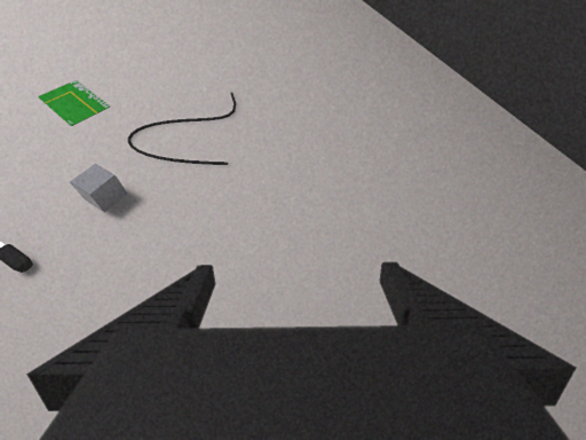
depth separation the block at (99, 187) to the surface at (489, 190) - 0.060 m
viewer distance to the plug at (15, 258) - 0.262 m
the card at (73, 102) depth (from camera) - 0.397 m
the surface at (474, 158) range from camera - 0.374 m
